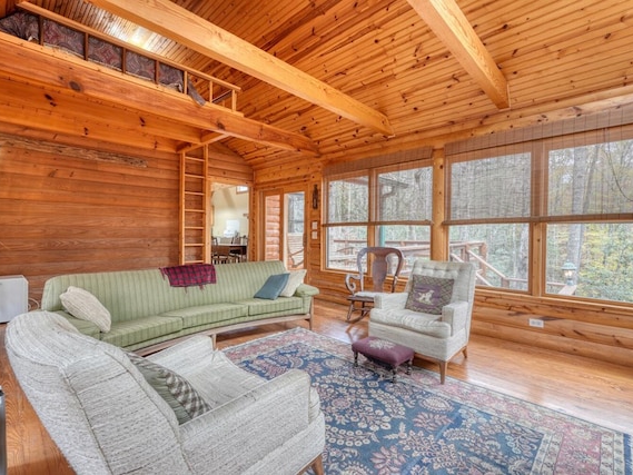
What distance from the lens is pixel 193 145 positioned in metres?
5.80

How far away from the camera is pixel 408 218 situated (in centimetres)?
461

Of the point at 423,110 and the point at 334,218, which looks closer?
the point at 423,110

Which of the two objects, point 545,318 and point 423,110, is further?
point 423,110

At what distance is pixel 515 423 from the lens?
6.77ft

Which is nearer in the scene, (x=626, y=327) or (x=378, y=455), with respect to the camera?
(x=378, y=455)

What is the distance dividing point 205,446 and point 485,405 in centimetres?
208

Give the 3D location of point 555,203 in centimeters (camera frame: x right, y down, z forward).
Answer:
(258, -37, 341)

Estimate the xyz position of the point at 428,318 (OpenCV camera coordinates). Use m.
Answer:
(1.04, 0.75, 2.93)

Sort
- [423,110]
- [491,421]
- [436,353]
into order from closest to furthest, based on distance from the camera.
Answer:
[491,421]
[436,353]
[423,110]

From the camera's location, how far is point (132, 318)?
3163mm

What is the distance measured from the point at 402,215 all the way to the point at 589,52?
257cm

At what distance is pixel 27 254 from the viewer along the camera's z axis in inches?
182

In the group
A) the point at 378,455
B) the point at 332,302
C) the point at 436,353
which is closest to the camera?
the point at 378,455

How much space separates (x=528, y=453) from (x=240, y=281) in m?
3.20

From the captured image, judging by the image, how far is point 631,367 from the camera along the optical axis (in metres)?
2.95

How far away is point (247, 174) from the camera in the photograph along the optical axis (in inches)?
279

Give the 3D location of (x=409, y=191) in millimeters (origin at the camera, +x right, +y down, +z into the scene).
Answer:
(1362, -666, 4615)

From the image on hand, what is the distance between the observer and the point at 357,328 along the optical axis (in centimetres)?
408

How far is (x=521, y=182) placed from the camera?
11.9ft

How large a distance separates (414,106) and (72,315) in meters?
4.32

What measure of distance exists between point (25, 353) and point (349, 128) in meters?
4.79

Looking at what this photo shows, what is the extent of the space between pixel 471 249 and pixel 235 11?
407 centimetres
